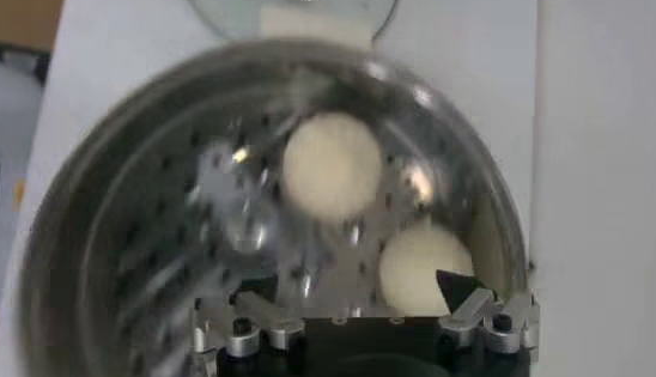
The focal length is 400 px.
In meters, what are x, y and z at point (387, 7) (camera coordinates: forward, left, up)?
(0.500, -0.076, 0.230)

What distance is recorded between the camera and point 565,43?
529mm

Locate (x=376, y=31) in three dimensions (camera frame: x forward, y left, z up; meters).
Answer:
(0.493, -0.061, 0.196)

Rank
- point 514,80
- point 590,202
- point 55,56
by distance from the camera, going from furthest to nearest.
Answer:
point 514,80 > point 590,202 > point 55,56

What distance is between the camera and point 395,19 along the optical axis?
501 mm

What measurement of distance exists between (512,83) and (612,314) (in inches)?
12.33

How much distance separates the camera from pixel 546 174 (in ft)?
1.751

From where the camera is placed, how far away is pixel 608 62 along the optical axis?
0.463 metres

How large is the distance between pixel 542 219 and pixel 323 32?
0.379 meters

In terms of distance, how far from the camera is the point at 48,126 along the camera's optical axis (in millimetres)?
400

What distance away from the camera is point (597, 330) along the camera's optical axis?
1.448 ft

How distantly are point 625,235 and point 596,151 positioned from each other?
0.348 ft

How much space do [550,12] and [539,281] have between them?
385 millimetres

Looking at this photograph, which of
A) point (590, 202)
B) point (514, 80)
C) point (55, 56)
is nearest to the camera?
point (55, 56)

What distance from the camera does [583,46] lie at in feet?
1.642

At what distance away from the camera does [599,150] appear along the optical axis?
0.465m

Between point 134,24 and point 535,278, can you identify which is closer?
point 134,24

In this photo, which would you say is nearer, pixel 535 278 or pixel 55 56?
pixel 55 56

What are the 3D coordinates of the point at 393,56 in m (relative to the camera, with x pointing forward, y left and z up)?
(0.494, -0.083, 0.166)

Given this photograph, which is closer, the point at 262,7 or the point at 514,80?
the point at 262,7

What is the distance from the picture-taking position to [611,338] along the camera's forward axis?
0.434 metres

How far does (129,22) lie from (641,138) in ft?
1.914

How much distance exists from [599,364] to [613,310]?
0.063 m
